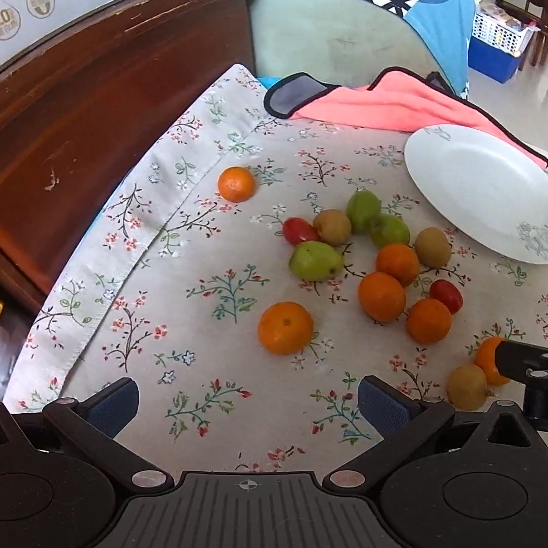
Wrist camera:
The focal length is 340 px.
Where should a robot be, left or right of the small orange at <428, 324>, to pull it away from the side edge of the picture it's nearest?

left

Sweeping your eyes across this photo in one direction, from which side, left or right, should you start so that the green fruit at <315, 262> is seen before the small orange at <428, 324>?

left

